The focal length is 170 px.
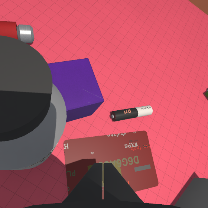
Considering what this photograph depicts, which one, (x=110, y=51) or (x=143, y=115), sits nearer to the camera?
(x=143, y=115)

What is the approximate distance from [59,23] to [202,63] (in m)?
0.202

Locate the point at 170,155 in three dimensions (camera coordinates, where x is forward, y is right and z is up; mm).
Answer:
(184, 69, -54)

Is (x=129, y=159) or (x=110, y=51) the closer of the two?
(x=129, y=159)

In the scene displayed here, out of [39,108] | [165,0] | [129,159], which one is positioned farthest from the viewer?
[165,0]

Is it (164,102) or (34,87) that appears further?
(164,102)

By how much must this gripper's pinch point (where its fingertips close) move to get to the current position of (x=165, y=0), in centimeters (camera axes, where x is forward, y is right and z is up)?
(14.5, 9.8, 21.0)

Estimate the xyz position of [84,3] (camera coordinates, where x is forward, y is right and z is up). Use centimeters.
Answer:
(21.7, -2.4, 12.6)

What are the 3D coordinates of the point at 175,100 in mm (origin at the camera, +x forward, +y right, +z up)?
(211, 86, 4)

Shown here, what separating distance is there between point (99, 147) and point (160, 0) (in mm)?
246

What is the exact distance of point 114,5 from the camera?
0.767 feet

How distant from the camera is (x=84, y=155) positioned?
155mm

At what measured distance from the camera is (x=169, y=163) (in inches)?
7.09

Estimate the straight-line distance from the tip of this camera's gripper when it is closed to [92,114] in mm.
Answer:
57

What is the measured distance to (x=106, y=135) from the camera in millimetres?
169

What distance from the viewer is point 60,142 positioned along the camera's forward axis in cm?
15.3

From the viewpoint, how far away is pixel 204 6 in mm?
307

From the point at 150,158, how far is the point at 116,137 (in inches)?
1.59

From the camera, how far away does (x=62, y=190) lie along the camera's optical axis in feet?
0.463

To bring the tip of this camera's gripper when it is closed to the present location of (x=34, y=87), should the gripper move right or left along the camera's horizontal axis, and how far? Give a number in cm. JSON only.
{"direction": "left", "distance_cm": 2.0}

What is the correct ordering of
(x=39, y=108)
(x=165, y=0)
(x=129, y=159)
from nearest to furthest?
(x=39, y=108), (x=129, y=159), (x=165, y=0)

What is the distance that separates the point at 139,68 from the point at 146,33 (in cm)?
6.1

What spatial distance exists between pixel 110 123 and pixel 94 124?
0.016m

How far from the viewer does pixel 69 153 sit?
152 millimetres

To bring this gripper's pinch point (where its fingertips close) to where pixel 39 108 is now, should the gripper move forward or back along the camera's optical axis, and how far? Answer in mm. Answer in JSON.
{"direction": "back", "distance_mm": 80}

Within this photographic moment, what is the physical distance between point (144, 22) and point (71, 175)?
214 millimetres

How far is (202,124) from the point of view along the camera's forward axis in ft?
0.697
